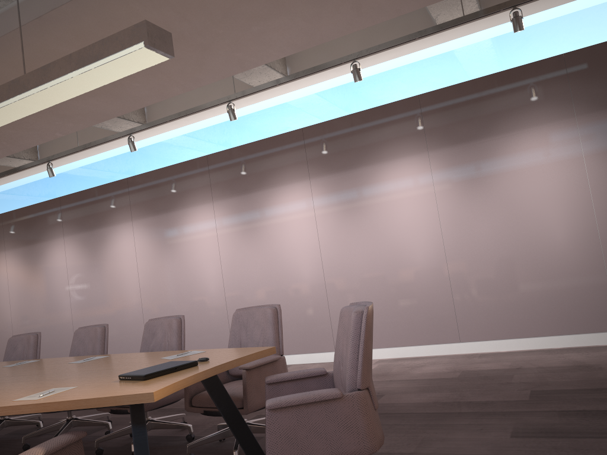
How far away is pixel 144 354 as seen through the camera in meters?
3.60

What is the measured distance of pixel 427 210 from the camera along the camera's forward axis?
6.14 m

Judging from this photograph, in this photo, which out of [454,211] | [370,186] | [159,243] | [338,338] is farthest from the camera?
[159,243]

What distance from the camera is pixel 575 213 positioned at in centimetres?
545

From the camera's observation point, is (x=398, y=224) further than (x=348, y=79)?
No

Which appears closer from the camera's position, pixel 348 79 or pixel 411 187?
pixel 411 187

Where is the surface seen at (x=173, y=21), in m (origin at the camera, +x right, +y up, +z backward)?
(-0.95, 1.51, -3.83)

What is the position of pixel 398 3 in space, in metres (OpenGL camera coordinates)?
(0.73, 1.73, -4.06)

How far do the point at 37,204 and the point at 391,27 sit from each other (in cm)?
667

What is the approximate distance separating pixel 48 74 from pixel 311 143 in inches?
162

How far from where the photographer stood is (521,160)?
5.69 meters

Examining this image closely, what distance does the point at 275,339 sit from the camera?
3696mm

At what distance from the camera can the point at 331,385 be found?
9.24 ft

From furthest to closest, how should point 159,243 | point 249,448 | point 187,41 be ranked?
point 159,243 > point 187,41 > point 249,448

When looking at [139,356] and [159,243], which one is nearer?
[139,356]

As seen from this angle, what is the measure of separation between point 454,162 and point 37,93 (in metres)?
4.41

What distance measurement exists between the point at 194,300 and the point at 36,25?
185 inches

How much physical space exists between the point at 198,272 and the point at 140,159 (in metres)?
2.32

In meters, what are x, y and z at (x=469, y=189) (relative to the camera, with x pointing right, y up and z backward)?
(1.87, 0.42, -5.93)

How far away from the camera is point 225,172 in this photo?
741cm

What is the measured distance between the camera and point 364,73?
22.5 feet

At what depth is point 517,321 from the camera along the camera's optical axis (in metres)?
5.68

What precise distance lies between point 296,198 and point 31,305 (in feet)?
18.0
